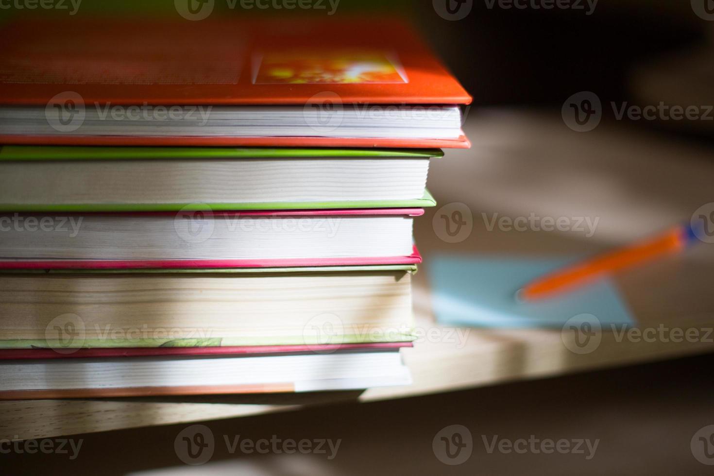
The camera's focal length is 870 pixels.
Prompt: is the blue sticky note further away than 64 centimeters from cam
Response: No

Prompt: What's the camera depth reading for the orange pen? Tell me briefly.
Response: 36.1 centimeters from the camera.

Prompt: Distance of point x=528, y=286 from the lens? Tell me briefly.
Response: Maybe 35.5 centimeters.

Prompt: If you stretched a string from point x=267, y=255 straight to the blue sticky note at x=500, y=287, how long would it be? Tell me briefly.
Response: Just about 10.5 centimeters.

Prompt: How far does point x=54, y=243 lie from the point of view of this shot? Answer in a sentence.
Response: The depth is 30.3 centimeters.

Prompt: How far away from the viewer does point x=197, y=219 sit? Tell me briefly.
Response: Depth: 29.9 centimeters.

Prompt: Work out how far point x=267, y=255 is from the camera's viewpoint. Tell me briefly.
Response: Maybe 30.9 centimeters.

